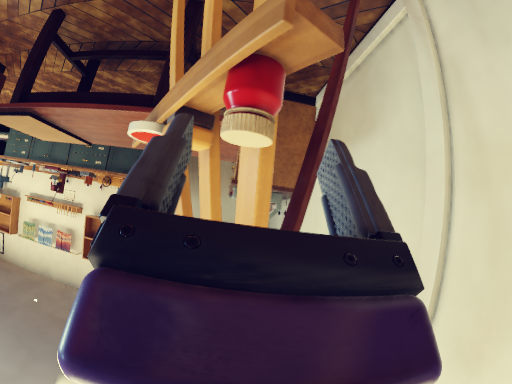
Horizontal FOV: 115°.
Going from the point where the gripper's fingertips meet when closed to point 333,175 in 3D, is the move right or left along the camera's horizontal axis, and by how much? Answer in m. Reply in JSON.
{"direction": "right", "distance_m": 0.040}

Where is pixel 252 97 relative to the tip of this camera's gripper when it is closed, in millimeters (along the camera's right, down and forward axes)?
(-5, -45, 37)

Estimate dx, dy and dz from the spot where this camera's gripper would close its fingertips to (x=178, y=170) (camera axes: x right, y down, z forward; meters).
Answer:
(-0.041, 0.017, -0.028)

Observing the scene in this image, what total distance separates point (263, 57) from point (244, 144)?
0.078 metres

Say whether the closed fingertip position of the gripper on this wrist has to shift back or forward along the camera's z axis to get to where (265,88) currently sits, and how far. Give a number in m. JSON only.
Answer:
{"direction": "forward", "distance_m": 0.036}

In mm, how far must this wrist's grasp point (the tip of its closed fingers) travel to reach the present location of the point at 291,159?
1940

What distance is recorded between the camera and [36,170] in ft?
10.569

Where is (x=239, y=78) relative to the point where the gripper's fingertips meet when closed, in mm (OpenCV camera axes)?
(-15, -62, 38)

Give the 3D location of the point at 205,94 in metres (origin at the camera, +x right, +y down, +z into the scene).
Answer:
(-0.060, -0.116, 0.282)

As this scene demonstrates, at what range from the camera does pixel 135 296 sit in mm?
47

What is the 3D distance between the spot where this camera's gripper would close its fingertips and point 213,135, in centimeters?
23.4

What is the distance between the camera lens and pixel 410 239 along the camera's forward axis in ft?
2.568

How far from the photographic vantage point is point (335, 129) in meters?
1.648

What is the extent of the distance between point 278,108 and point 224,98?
46 mm

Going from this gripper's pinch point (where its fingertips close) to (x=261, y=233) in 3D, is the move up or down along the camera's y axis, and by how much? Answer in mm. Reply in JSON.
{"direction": "down", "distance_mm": 39}

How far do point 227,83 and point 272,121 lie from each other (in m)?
0.050

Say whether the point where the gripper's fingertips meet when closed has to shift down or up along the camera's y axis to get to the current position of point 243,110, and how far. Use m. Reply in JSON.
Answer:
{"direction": "up", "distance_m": 0.035}

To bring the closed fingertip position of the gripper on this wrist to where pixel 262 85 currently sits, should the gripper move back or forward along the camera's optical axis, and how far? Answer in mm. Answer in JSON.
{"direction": "forward", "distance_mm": 36}

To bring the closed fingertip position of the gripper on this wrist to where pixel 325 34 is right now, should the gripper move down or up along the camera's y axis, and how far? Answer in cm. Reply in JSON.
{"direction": "up", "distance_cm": 8.5}

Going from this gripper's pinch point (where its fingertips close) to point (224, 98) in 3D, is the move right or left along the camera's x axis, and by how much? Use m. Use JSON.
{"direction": "left", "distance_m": 0.029}
